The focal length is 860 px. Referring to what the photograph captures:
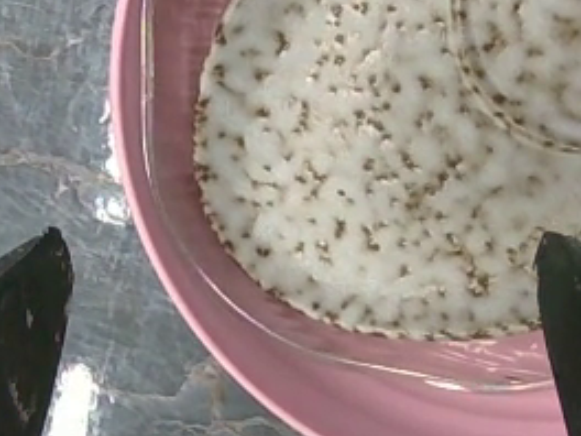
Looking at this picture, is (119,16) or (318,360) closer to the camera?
(119,16)

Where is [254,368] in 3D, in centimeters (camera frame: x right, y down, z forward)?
(-1.0, 4.0, 23.7)

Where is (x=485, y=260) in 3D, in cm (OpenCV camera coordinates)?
(4.8, 1.0, 21.1)

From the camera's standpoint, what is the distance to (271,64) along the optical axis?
216 millimetres

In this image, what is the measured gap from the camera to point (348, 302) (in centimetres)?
23.0

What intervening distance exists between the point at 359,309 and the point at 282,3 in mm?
82

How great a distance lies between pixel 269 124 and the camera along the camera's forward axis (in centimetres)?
22.3

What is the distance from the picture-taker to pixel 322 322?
0.769 feet

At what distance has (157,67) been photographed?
22.1 centimetres

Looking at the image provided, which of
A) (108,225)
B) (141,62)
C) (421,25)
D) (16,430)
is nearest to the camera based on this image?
(16,430)

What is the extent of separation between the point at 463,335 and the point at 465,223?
0.094ft

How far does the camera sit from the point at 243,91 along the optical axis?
0.724ft

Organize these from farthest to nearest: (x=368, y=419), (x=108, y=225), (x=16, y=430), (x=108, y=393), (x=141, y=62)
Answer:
(x=108, y=393)
(x=108, y=225)
(x=368, y=419)
(x=141, y=62)
(x=16, y=430)

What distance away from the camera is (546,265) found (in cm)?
14.5

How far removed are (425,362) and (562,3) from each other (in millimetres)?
98

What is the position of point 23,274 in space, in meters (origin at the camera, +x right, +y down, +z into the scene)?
(-0.039, 0.008, 0.129)

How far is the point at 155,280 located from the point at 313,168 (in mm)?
74

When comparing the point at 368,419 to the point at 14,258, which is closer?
the point at 14,258

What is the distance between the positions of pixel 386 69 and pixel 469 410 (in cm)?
9.9

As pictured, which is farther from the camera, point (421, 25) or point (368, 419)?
point (368, 419)

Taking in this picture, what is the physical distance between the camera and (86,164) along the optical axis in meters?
0.263

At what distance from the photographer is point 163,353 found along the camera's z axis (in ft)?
0.911

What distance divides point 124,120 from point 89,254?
0.219 ft
